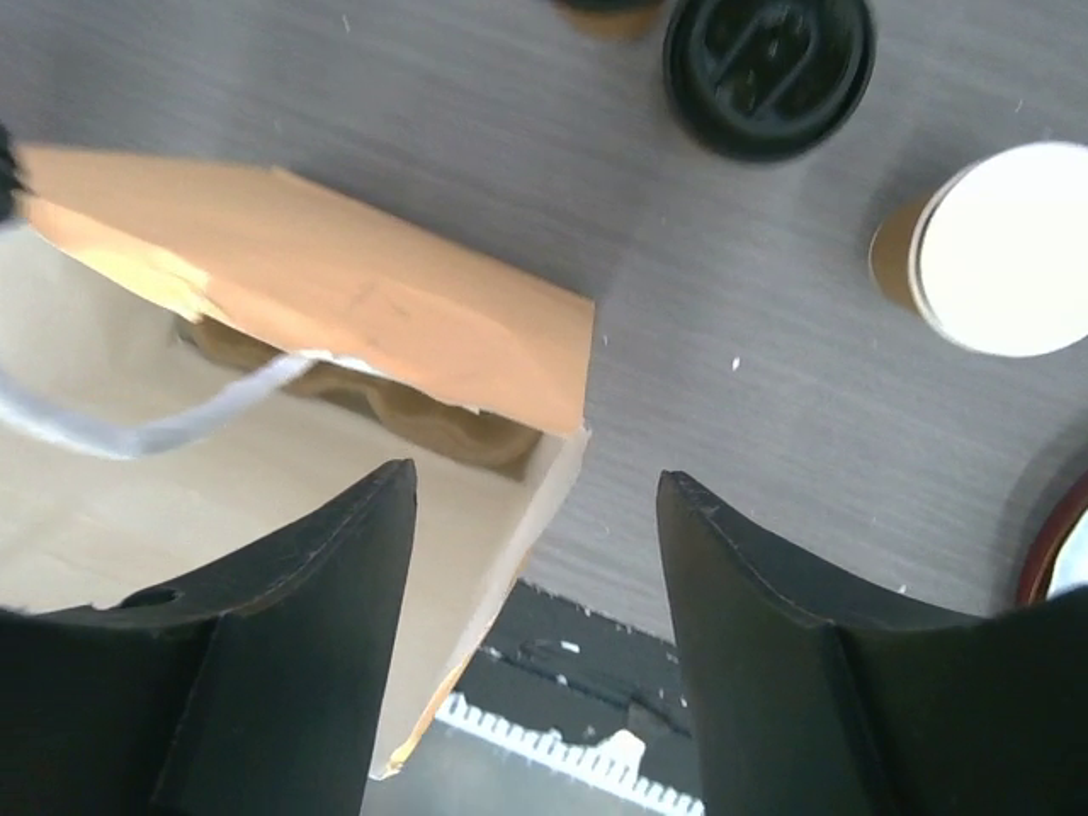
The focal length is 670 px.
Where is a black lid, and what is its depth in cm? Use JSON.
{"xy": [765, 75], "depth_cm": 27.7}
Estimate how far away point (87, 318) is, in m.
0.30
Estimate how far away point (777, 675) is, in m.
0.08
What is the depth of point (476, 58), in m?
0.38
